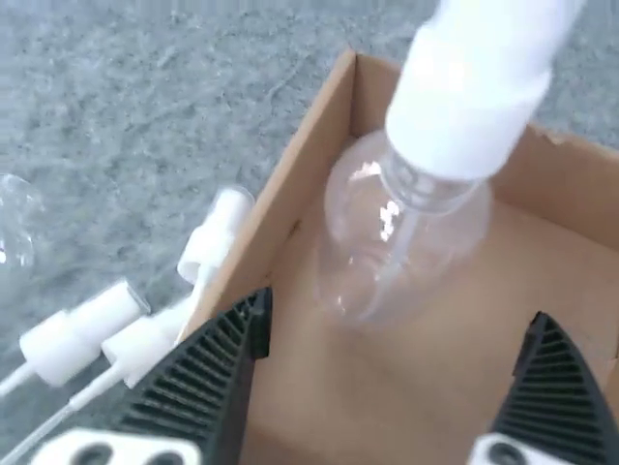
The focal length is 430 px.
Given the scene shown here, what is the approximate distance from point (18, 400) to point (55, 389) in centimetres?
1.6

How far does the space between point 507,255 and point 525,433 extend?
16.1cm

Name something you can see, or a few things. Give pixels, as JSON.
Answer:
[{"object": "cardboard box", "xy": [290, 184]}]

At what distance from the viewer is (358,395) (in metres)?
0.198

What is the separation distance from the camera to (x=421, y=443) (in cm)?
19.2

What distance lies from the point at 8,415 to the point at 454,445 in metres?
0.191

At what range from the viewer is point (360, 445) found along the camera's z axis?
0.623ft

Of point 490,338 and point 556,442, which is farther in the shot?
point 490,338

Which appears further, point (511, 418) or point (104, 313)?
point (104, 313)

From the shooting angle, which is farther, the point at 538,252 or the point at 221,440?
the point at 538,252

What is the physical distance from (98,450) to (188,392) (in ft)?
0.066

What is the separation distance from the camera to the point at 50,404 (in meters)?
0.185

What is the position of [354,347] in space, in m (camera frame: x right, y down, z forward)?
(0.017, 0.053, 0.205)

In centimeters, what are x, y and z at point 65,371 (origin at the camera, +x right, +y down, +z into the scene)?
(-10.6, 5.8, 18.3)

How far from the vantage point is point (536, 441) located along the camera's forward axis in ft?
0.248

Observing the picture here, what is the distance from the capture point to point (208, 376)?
3.75 inches

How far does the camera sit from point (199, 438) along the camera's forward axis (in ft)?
0.264

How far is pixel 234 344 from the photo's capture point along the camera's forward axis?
0.106m
